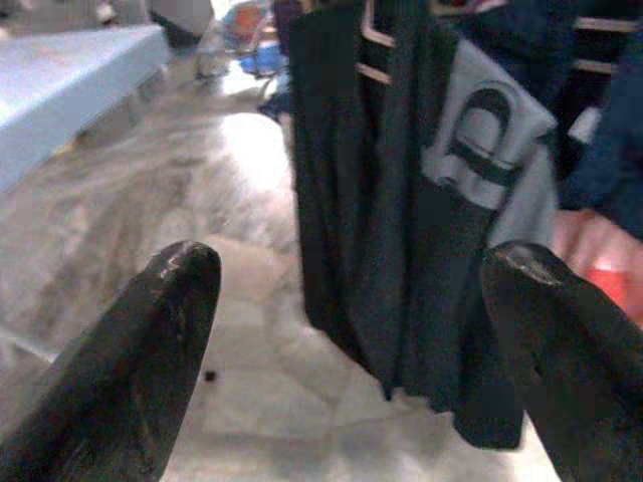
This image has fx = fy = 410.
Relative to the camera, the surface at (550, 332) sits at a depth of eight centimetres.
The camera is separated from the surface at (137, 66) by fifty-four centimetres.
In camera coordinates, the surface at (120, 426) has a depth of six centimetres.
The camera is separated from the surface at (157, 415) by seven centimetres.
